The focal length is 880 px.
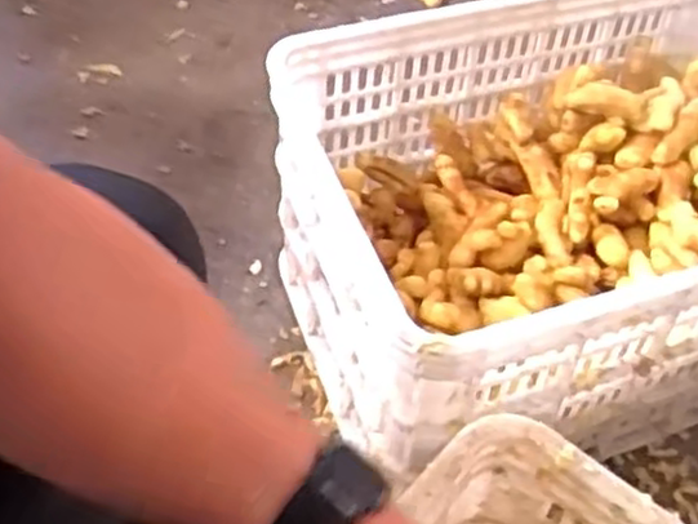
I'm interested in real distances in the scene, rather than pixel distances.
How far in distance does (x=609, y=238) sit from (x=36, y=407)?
25.45 inches

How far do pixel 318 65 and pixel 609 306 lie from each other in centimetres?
35.7

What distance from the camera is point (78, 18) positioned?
1254 millimetres

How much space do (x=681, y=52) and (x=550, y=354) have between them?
48.1cm

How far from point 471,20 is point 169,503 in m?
0.64

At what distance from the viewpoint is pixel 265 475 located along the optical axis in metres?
0.30

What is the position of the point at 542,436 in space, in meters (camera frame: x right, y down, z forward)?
(0.116, 0.102, 0.539)

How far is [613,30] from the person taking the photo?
90.3 centimetres

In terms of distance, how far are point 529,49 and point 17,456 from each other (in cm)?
69.2

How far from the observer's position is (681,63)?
0.97 metres

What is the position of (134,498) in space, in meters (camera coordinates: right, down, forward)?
(-0.071, 0.077, 0.317)

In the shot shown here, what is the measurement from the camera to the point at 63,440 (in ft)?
1.05

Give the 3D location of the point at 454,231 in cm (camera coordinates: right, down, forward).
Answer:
(10.8, -3.2, 89.6)

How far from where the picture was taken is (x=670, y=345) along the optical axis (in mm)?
710

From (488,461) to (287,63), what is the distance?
39.1 centimetres

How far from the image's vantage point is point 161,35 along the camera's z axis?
4.017 ft

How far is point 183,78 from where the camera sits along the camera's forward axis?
1177 millimetres

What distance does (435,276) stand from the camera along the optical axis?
85.2cm
